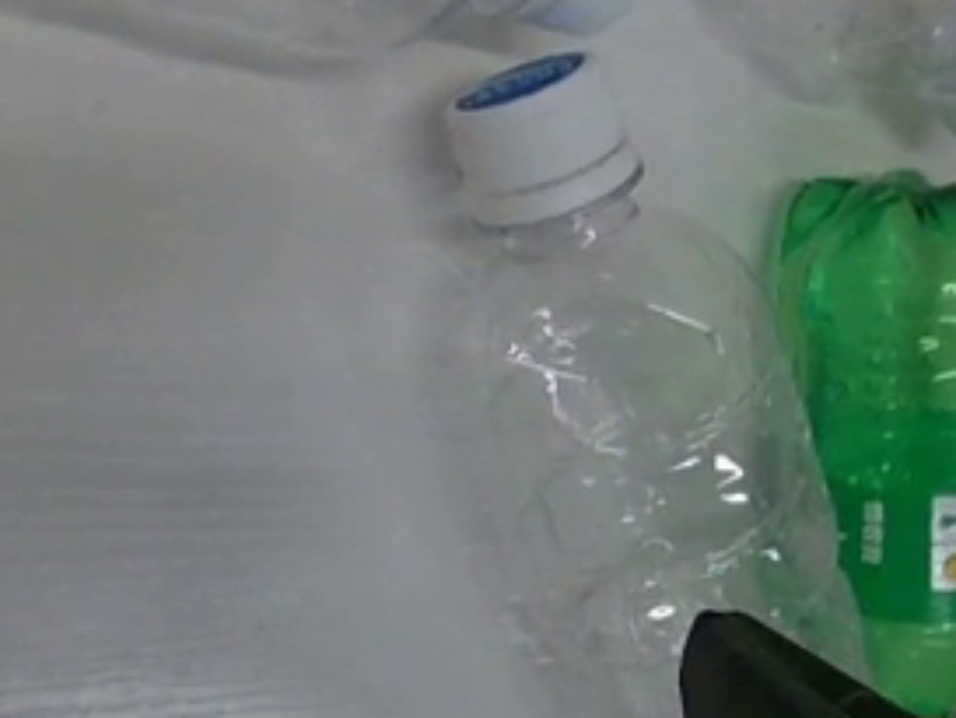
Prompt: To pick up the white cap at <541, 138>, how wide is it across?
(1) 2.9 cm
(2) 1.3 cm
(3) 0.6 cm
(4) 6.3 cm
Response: 1

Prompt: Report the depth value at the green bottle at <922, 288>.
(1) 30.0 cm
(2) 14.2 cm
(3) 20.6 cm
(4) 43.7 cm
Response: 1

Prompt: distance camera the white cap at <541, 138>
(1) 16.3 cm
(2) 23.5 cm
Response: 2

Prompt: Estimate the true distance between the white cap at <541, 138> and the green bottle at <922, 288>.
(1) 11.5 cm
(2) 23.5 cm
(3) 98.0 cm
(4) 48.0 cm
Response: 1

